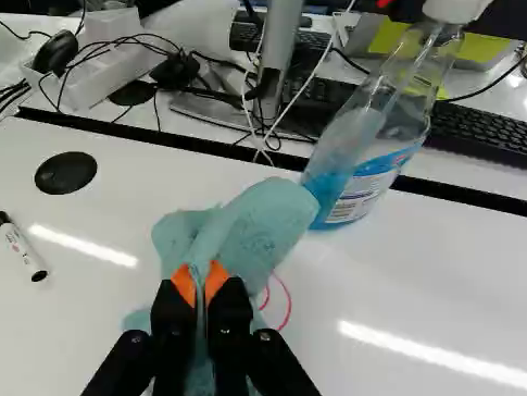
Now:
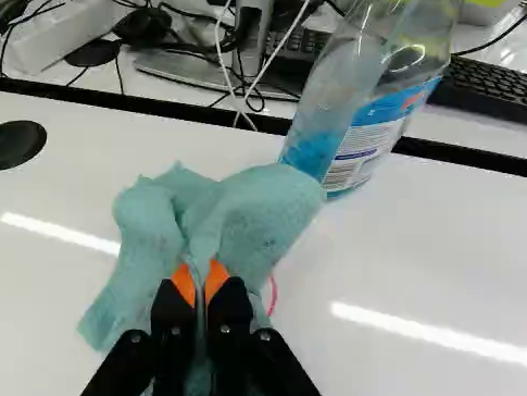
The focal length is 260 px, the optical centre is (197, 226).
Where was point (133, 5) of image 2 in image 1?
[167, 54]
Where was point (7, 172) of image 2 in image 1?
[66, 196]
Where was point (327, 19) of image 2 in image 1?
[334, 65]
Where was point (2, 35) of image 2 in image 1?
[59, 78]
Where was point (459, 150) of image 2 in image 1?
[450, 188]
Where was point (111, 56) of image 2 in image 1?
[149, 96]
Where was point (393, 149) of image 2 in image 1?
[391, 186]
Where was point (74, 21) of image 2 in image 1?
[118, 66]
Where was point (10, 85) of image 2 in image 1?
[64, 120]
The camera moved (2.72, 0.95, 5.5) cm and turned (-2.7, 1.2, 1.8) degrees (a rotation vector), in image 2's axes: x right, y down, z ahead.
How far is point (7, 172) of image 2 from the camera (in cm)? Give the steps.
Same point in image 1: (66, 196)
Lens distortion: small
Corrected for the turn = (66, 196) rotated by (2.7, -1.2, -1.8) degrees = (57, 187)
Disparity in x = 57 - 7 = 50 px
Pixels from centre = 57 - 197 = -140 px
Depth = (focal length × move right - pixels from centre × move ahead) / disparity = (260 × 2.72 - (-140) × 5.5) / 50 = (707.2 - (-770)) / 50 = 1477.2 / 50 = 29.5 cm
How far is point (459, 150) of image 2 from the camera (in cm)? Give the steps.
Same point in image 1: (450, 188)
Lens distortion: too large to triangulate
Depth by eye ≈ 29.5 cm
